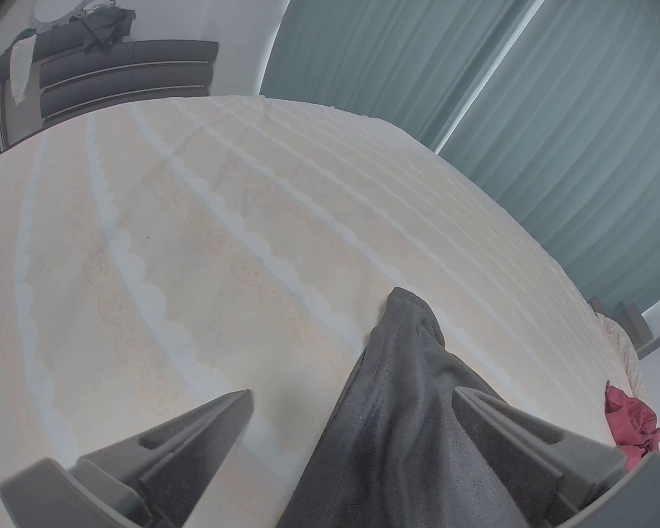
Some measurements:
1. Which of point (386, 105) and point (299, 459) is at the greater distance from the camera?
point (386, 105)
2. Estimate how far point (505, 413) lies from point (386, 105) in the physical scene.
1547 millimetres
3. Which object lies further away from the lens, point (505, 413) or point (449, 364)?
point (449, 364)
